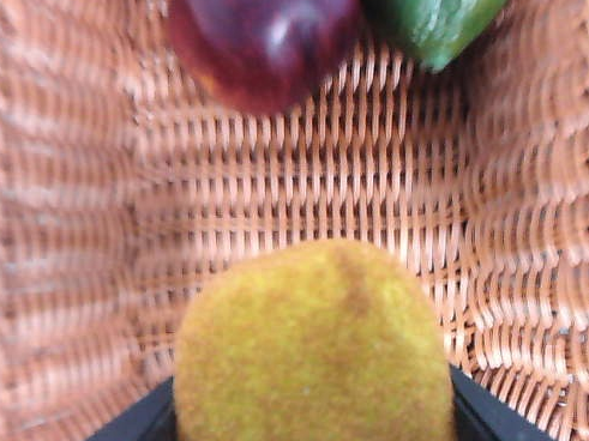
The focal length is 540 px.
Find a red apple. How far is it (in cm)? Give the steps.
Pixel: (259, 30)
Edge pixels: (169, 37), (356, 37)
Size in pixels = 356 - 169 = 187 px
Actual size: about 6.0 cm
Depth = focal length * actual size / size in pixels = 540 * 6.0 / 187 = 17.3 cm
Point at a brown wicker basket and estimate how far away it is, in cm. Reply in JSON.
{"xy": [113, 188], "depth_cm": 20.1}
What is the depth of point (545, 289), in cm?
17.8
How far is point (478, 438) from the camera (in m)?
0.09
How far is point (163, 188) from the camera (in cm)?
21.1
